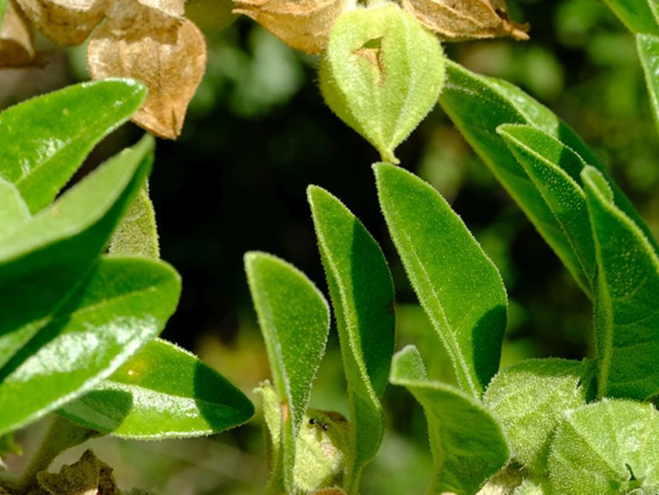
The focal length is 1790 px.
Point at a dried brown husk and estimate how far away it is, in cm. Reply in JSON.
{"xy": [153, 64], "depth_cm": 25.3}
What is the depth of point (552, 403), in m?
0.233
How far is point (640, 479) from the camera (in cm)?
22.5
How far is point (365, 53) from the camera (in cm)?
25.2
